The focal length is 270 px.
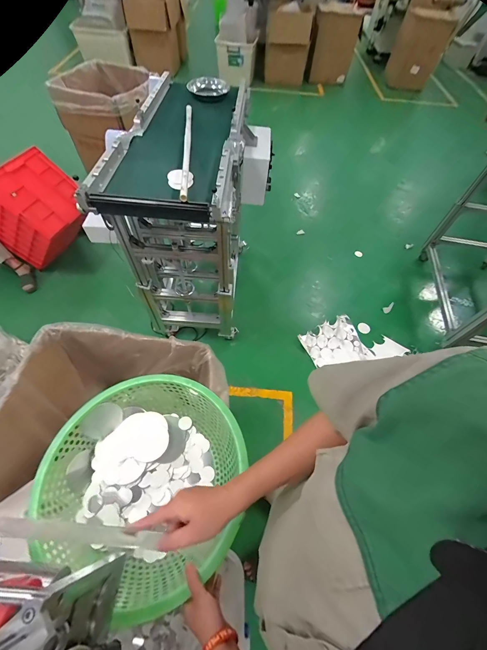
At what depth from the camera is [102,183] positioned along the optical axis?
0.84 metres

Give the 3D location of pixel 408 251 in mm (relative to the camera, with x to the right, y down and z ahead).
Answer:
(1280, -571, 2091)

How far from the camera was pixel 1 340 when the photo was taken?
4.007ft

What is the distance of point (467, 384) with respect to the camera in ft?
0.64

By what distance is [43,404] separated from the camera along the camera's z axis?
86.4 centimetres

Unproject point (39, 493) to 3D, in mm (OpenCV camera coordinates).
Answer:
(-411, 341, 544)

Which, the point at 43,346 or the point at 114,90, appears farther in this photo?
the point at 114,90

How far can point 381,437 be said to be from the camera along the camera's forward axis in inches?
8.78

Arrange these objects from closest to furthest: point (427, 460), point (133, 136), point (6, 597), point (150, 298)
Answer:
point (427, 460) → point (6, 597) → point (133, 136) → point (150, 298)

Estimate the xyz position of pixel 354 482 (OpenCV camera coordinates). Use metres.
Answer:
(0.094, 0.132, 0.227)

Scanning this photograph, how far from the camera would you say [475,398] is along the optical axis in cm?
18.8

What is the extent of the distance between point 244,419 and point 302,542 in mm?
1108

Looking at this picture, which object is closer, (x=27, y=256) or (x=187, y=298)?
(x=187, y=298)

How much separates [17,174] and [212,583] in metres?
1.92

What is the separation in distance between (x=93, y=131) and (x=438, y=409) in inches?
102.74

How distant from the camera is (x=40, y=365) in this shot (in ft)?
2.73

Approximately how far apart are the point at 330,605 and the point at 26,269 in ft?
7.38

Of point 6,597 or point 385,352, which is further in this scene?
point 385,352

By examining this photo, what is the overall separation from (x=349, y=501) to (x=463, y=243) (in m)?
2.40

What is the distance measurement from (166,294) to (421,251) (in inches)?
76.46

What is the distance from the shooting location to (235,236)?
1.36m

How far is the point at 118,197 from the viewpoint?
789 mm

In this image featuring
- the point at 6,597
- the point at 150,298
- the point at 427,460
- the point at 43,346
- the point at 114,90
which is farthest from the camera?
the point at 114,90
